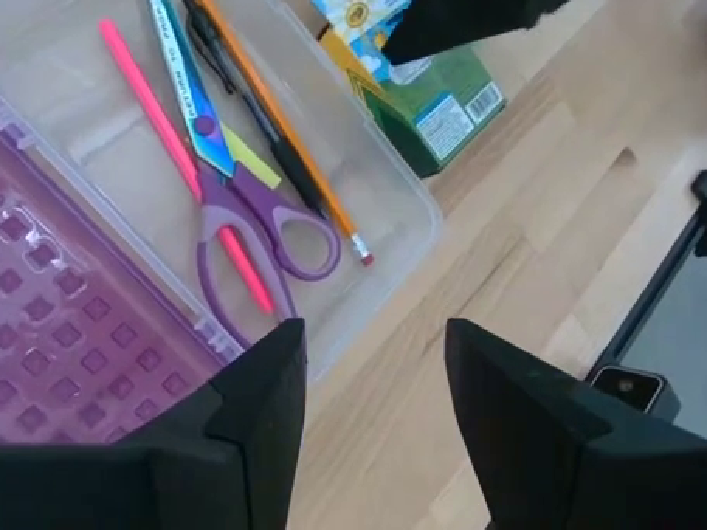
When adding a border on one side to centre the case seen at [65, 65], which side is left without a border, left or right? right
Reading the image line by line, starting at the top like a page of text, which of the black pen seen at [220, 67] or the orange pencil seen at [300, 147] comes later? the orange pencil
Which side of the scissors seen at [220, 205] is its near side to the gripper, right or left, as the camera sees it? right
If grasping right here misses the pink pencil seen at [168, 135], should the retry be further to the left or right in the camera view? left
